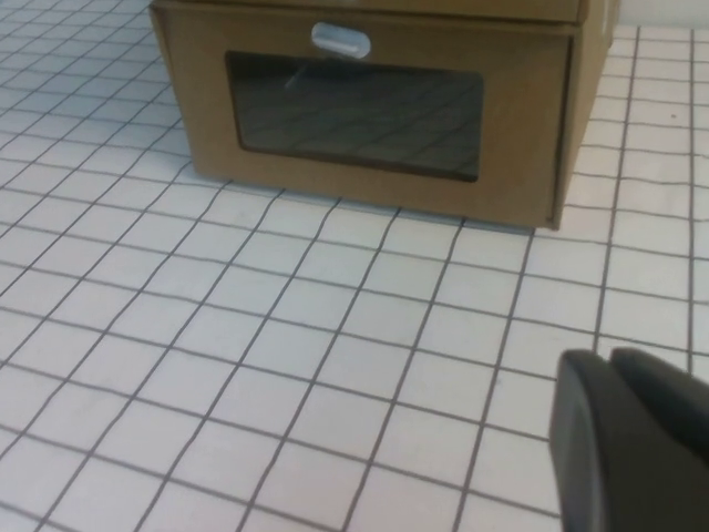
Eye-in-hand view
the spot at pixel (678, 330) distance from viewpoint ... 38.6 centimetres
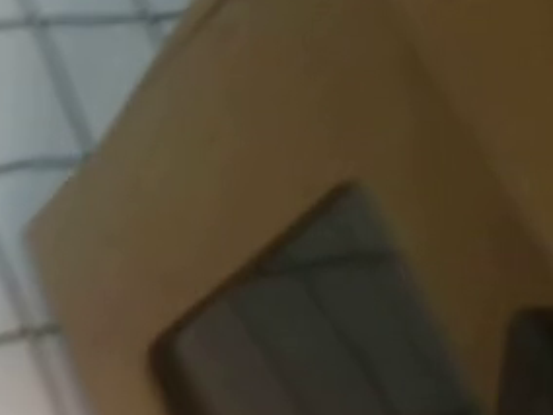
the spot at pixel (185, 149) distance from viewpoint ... 23.9 centimetres
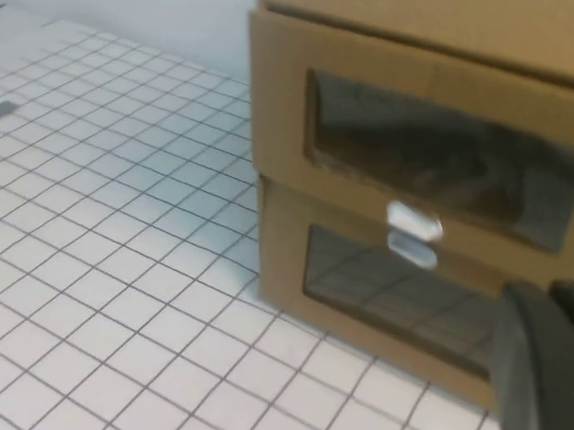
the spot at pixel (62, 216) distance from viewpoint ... 71.6 centimetres
